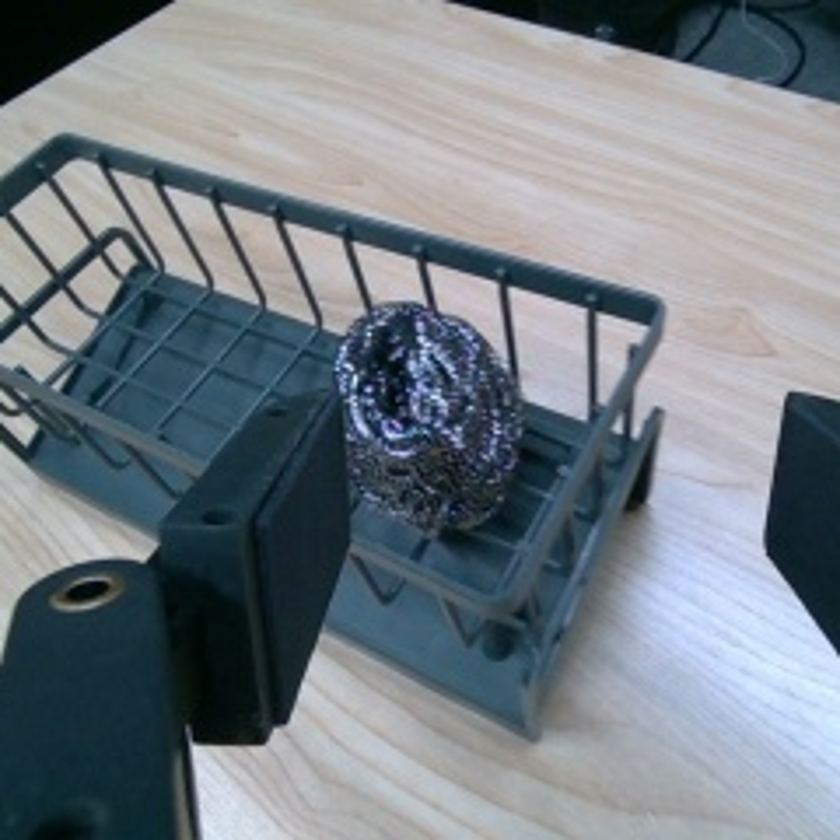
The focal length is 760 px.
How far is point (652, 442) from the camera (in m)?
0.24
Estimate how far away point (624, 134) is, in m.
0.40
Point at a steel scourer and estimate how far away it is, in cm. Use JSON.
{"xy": [432, 418], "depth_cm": 18.3}
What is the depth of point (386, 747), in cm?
23.4
